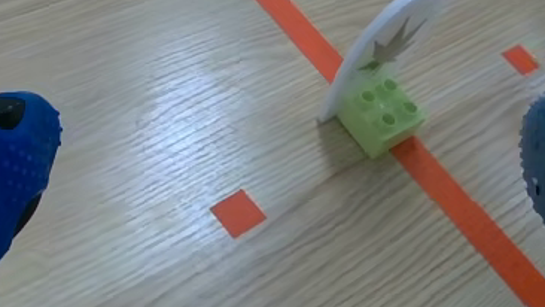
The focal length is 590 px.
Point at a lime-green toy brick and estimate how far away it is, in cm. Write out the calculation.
Pixel: (380, 115)
Edges: (351, 133), (401, 89)
Size in the image = √((401 - 351)² + (133 - 89)²) = 67 px
Physical size ≈ 3.5 cm
Depth = focal length · physical size / size in the image = 590 · 3.5 / 67 = 30.8 cm
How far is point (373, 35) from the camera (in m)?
0.27
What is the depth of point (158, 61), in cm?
33.4
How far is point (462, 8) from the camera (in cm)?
39.4
